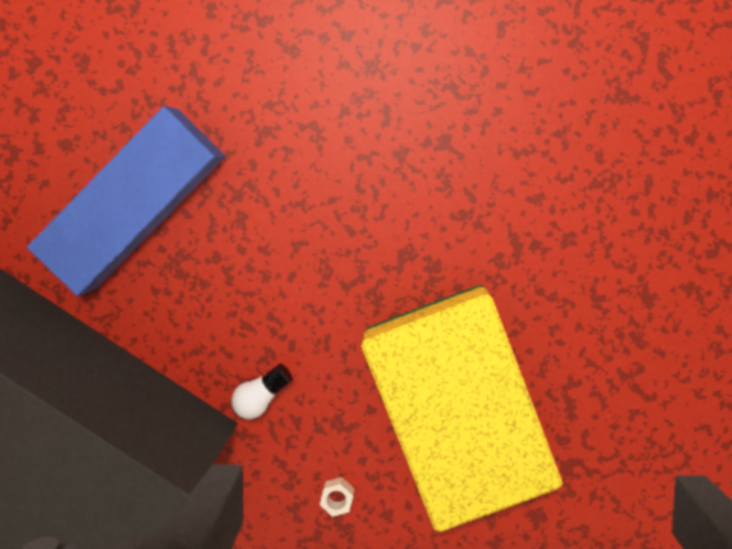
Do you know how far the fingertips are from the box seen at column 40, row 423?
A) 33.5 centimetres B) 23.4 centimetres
B
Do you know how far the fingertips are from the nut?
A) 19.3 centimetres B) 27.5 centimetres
B
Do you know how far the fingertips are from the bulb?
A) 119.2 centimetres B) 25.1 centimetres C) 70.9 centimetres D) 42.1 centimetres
B
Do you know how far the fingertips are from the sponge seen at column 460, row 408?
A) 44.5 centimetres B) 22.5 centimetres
B
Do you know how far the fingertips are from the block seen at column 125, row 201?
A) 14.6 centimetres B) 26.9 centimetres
B
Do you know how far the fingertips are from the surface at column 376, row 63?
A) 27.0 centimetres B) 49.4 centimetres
A
